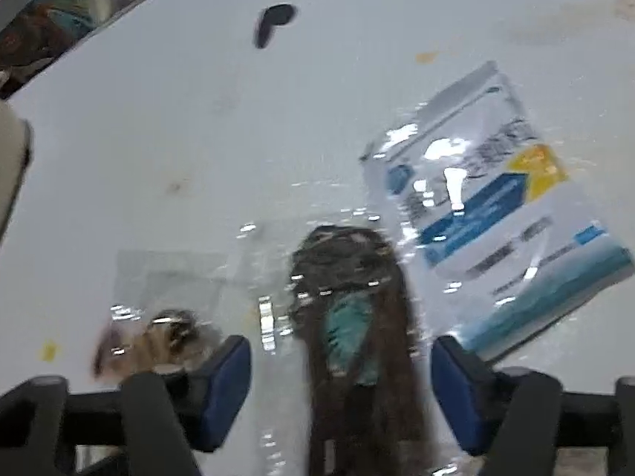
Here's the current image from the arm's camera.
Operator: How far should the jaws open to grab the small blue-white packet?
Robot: 6.5cm
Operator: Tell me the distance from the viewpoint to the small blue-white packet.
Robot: 17.9cm
